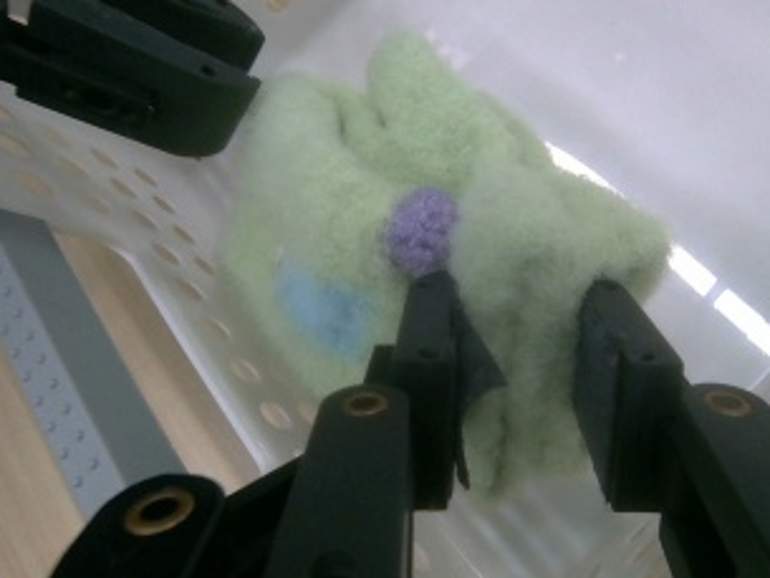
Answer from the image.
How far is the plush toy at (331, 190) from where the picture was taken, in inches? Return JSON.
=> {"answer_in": 4}
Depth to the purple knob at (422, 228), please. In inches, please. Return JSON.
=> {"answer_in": 4}
